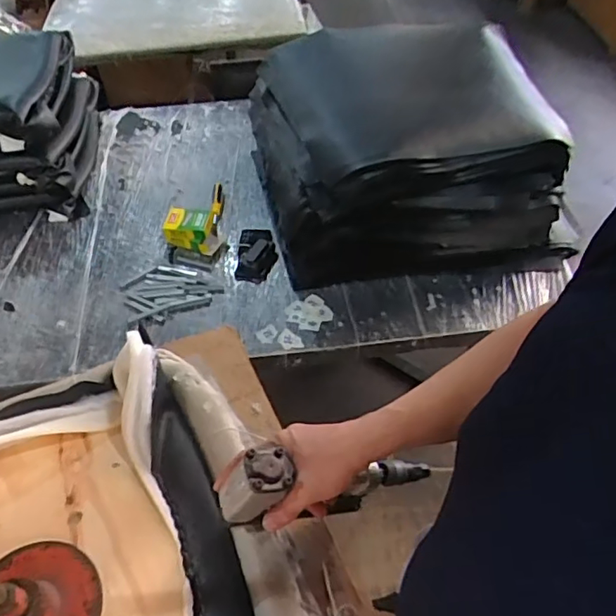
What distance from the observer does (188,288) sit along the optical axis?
131.8 cm

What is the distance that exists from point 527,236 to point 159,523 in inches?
39.44

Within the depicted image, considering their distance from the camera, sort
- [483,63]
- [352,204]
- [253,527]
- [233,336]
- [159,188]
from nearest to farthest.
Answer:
[253,527] → [233,336] → [352,204] → [483,63] → [159,188]

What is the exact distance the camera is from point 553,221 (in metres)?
1.253

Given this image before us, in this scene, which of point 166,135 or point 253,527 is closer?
point 253,527

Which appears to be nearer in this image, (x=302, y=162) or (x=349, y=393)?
(x=302, y=162)

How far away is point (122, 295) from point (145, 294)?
6.4 centimetres

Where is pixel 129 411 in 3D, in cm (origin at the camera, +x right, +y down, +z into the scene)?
(-22.3, 12.9, 69.2)

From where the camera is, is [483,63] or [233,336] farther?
[483,63]

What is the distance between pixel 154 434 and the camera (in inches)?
27.45

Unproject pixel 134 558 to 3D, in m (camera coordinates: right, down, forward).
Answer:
(-0.195, 0.281, 0.621)

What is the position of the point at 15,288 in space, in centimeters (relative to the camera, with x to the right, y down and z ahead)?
(-71.3, -4.7, 134.7)

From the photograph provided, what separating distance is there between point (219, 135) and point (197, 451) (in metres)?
1.221

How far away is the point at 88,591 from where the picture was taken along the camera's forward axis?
23.41 inches

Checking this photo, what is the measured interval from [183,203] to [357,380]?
83.5 cm

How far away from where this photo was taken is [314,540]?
2.200ft

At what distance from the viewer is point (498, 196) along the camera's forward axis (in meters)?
1.153

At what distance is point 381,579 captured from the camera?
1307 millimetres

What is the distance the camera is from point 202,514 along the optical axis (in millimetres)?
650

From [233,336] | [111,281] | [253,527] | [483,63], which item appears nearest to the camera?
[253,527]

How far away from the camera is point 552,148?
1117 mm

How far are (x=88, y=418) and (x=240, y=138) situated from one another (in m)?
1.141

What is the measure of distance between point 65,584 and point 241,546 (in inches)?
7.56
